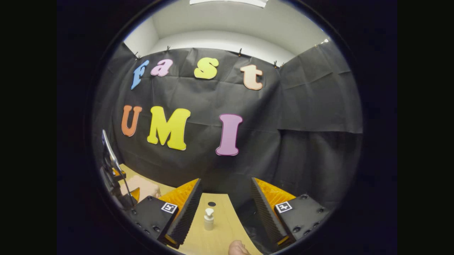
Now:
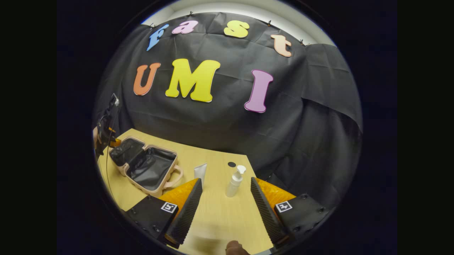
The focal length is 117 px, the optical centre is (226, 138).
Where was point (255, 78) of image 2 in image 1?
[224, 123]
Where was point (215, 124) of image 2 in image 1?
[192, 169]
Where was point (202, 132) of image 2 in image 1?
[182, 177]
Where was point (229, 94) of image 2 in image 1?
[200, 141]
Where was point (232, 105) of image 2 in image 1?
[204, 152]
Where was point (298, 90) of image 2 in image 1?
[274, 122]
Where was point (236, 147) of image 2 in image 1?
[217, 187]
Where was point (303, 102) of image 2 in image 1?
[280, 133]
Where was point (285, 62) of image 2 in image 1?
[255, 97]
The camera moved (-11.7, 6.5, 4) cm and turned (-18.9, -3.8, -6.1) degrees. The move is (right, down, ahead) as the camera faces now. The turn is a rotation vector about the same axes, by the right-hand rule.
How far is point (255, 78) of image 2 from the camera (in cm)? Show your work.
Same point in image 1: (224, 123)
Lens distortion: too large to triangulate
Depth by eye ~ 65.1 cm
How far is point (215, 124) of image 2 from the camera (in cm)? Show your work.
Same point in image 1: (192, 169)
Lens distortion: too large to triangulate
Depth by eye ~ 77.5 cm
